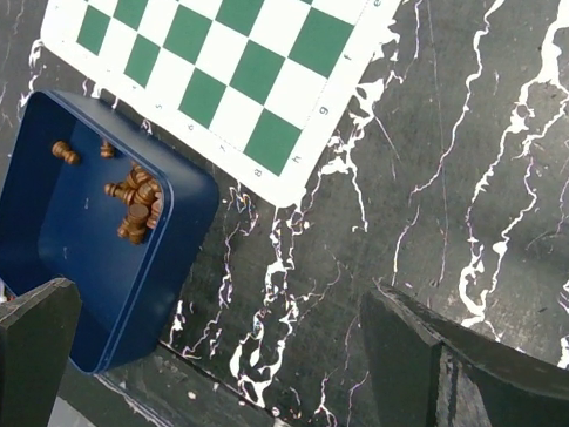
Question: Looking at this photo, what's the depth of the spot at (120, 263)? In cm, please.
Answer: 44.8 centimetres

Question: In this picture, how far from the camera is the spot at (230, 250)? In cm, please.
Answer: 39.1 centimetres

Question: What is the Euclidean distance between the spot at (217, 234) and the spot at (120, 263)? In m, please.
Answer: 0.113 metres

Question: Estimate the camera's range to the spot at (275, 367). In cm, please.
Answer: 37.5 centimetres

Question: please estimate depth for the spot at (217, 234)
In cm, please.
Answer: 39.7 centimetres

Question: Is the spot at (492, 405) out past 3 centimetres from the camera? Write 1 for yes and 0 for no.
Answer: 1

